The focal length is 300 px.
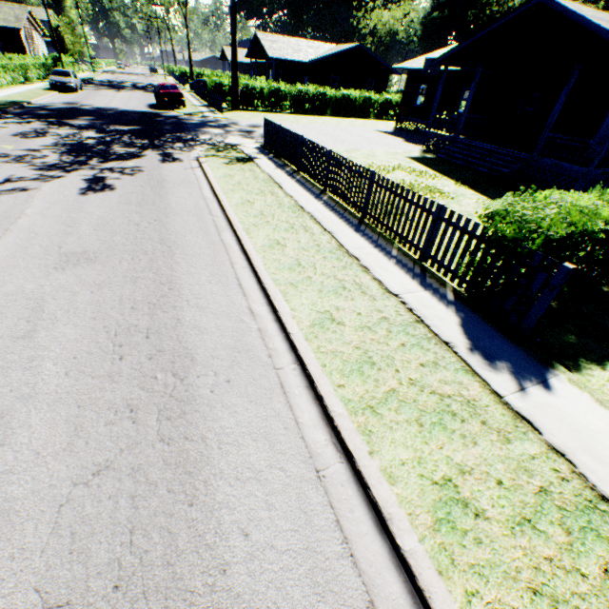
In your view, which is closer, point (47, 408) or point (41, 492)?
point (41, 492)

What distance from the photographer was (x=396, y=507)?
2652 millimetres

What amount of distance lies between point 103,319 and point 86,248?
2391 millimetres

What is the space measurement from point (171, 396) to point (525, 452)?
3.86m

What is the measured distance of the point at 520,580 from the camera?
7.63 ft

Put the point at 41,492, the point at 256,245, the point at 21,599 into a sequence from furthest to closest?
the point at 256,245
the point at 41,492
the point at 21,599

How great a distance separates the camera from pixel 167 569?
2.27 m

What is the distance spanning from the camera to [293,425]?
3312mm

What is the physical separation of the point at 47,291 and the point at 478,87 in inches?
1085

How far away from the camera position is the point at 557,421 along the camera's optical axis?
3549 millimetres

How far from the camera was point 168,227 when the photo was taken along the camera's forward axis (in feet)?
22.9

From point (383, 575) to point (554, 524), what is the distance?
161 centimetres

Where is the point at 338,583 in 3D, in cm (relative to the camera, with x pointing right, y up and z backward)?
(26, -211, -230)

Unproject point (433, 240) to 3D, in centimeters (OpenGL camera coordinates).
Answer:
(264, 132, -623)

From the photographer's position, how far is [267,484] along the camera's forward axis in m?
2.81

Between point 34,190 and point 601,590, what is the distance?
39.6 feet

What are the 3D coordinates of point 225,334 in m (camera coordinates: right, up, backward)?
(-1.13, -0.43, -4.35)

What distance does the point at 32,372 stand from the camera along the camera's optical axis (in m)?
3.53

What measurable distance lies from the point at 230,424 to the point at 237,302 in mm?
2208

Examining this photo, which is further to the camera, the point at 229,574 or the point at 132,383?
the point at 132,383

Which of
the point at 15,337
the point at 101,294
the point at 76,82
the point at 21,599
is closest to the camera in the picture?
the point at 21,599

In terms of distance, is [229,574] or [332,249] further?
[332,249]

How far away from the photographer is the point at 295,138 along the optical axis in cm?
1182
